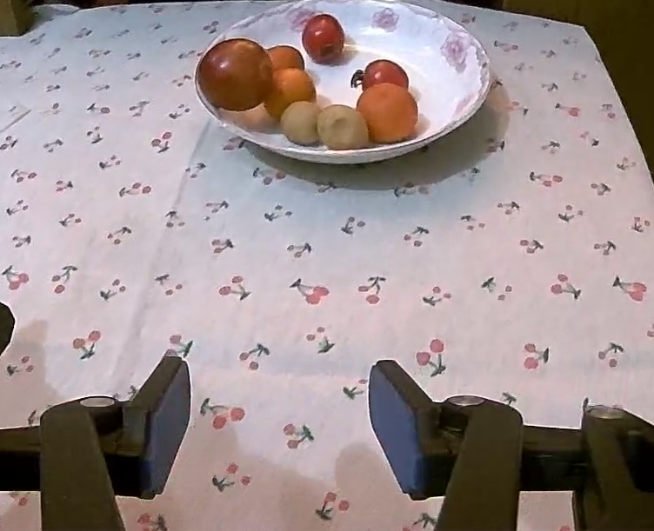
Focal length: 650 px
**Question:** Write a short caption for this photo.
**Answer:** A robot gripper faces a floral dish of assorted fruit on a cherry-print tablecloth.

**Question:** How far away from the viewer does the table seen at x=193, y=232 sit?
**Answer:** 334 mm

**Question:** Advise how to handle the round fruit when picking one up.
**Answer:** Grip gently to avoid bruising

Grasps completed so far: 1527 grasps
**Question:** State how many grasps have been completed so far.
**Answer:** So far, 1527 grasps have been completed.

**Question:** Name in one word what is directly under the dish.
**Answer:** Tablecloth

